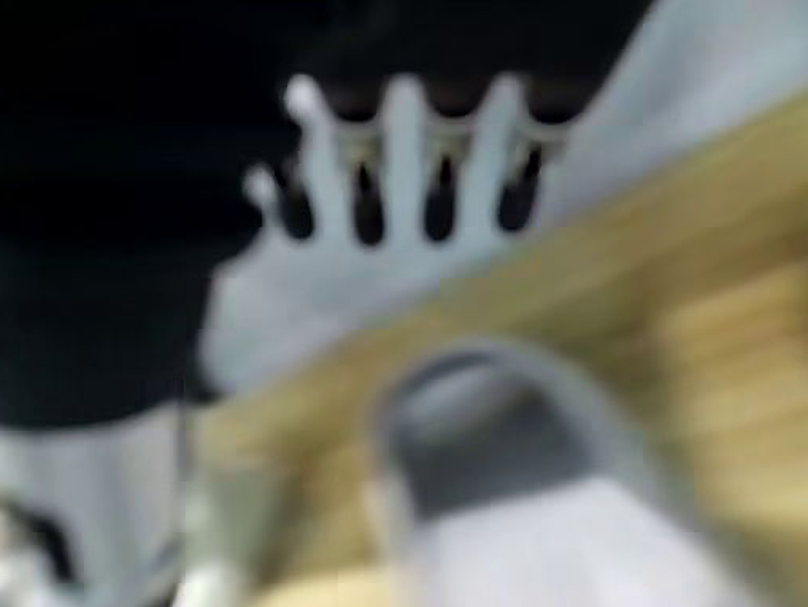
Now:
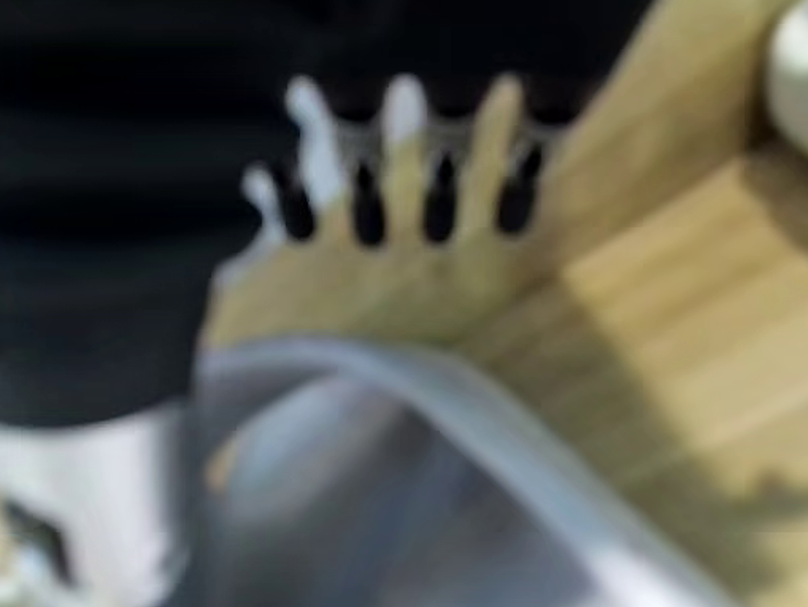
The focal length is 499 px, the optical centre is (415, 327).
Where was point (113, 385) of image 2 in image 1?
on the gripper
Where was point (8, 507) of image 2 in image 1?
on the gripper
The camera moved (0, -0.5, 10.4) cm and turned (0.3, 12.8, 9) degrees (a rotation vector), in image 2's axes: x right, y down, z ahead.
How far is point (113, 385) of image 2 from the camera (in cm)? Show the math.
Same point in image 1: it moves with the camera, so can't triangulate
Depth by eye: about 6.6 cm
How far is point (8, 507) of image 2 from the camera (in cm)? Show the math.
Same point in image 1: it moves with the camera, so can't triangulate
Depth by eye: about 7.8 cm
